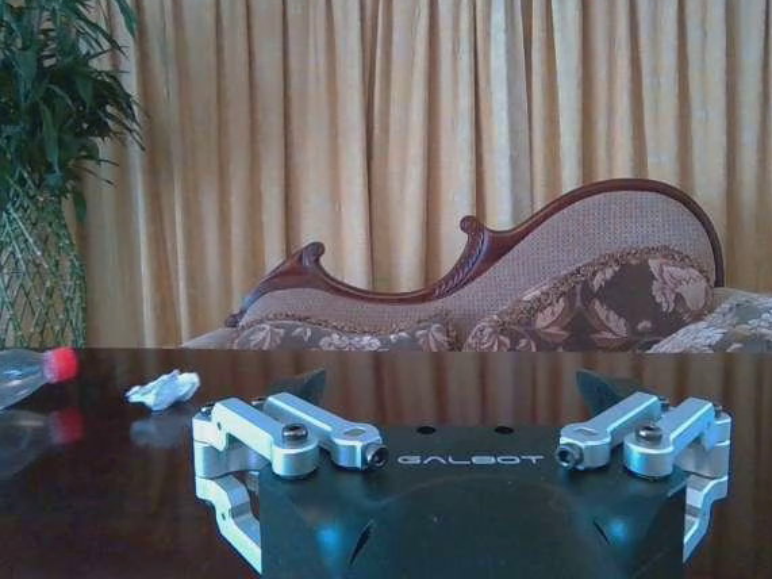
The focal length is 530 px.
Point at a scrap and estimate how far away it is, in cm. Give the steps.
Pixel: (164, 391)
Opposite edges: (135, 404), (199, 377)
Span in the image = sqrt((199 - 135)**2 + (404 - 377)**2) = 69 px
Real span ~ 6.1 cm
Distance from the camera = focal length * real span / span in the image = 530 * 6.1 / 69 = 46.9 cm
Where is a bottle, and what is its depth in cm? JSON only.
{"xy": [27, 371], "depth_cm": 49.7}
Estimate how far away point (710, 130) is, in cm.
219.2
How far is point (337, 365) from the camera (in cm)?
60.4
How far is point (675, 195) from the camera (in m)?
1.72
